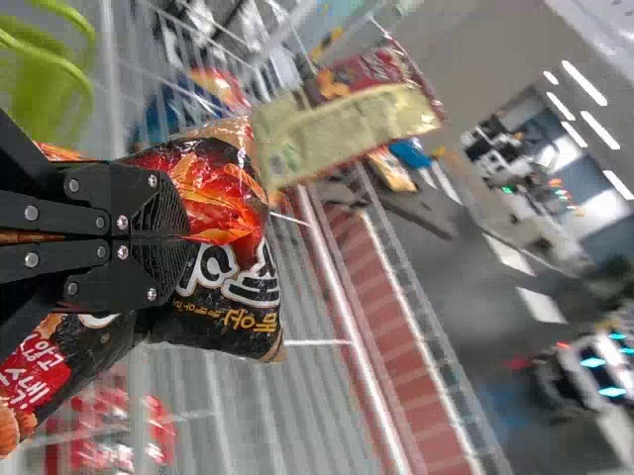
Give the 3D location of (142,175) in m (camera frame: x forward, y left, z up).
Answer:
(0.138, 0.064, 0.021)

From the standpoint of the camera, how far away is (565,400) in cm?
371.0

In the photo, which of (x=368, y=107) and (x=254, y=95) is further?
(x=254, y=95)

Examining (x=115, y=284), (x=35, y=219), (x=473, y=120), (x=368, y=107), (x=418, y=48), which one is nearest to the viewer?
(x=35, y=219)

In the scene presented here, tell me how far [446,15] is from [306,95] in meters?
1.654

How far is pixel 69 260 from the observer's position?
0.107 meters

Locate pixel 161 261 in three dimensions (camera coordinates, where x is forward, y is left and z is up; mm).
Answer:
(154, 63, -11)

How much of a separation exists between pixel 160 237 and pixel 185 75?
510mm

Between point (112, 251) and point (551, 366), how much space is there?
180.01 inches

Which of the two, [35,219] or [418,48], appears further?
[418,48]

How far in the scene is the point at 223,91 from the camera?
0.596 metres

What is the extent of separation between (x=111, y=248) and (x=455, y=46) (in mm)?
2119

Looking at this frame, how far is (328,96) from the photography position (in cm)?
45.4

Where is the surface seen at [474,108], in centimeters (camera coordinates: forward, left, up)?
(233.3, -91.6, 76.5)

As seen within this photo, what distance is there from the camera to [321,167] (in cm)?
44.7

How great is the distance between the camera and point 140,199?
13.7cm

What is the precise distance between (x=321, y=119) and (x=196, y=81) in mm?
249

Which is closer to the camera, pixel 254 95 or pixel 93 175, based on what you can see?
pixel 93 175

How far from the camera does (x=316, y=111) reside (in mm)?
451

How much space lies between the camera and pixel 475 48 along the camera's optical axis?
6.358 feet

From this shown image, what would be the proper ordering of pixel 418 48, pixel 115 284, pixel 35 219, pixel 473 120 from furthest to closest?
pixel 473 120 → pixel 418 48 → pixel 115 284 → pixel 35 219

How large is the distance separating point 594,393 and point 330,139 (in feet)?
13.730

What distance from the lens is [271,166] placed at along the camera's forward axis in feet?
1.506
